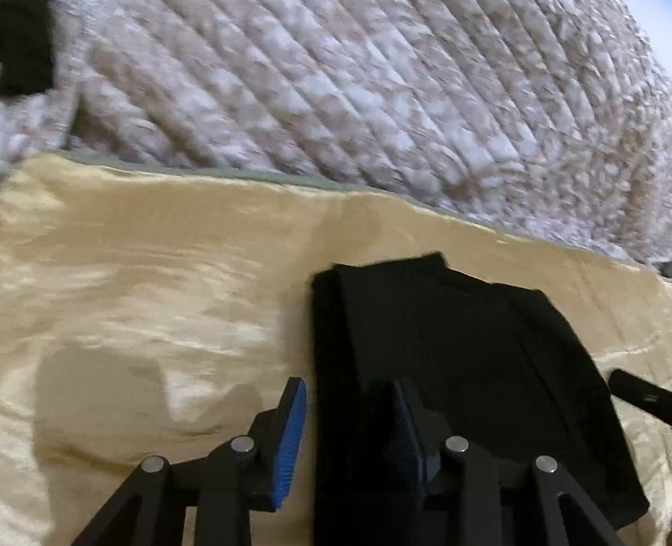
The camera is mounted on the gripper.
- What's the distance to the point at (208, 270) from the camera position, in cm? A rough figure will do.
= 19
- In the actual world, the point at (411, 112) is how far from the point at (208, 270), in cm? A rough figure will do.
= 25
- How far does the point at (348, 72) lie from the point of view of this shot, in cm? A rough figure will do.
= 26
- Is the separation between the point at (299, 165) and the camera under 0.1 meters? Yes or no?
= No.
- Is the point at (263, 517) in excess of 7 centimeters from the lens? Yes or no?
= Yes.
